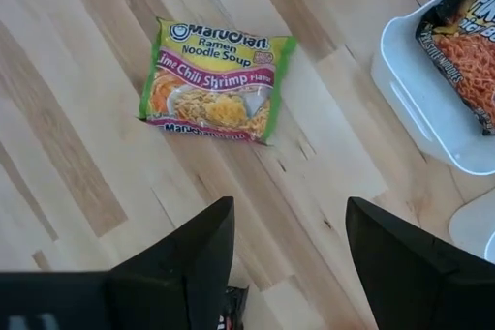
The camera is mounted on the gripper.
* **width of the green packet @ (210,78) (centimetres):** 13.3
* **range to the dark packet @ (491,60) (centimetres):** 25.6
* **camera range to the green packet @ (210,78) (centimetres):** 29.9
